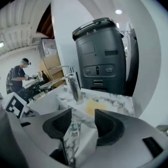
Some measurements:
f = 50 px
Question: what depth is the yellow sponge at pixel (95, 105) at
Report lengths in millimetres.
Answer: I'd estimate 206 millimetres.

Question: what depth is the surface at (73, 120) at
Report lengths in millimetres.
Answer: I'd estimate 268 millimetres.

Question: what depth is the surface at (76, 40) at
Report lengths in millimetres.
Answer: I'd estimate 502 millimetres.

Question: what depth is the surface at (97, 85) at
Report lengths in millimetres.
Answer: I'd estimate 574 millimetres.

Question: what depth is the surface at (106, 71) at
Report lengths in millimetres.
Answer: I'd estimate 470 millimetres.

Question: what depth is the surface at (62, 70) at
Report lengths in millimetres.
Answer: I'd estimate 728 millimetres.

